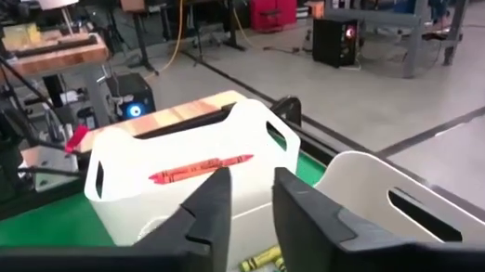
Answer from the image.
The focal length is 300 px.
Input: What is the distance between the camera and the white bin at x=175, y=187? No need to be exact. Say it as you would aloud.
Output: twenty-five centimetres
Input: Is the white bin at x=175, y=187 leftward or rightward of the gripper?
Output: left
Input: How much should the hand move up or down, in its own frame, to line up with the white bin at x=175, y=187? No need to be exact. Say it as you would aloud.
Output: down by eight centimetres
